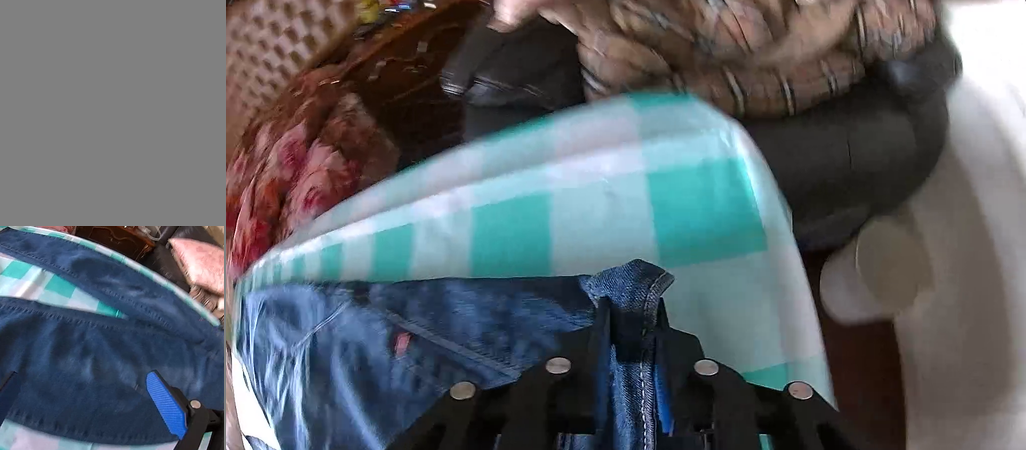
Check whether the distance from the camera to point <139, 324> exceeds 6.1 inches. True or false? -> True.
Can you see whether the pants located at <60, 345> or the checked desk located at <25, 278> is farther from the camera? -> The checked desk.
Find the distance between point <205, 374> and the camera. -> Roughly 13.5 inches.
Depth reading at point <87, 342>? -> Roughly 9.2 inches.
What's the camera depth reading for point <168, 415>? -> Roughly 3.2 inches.
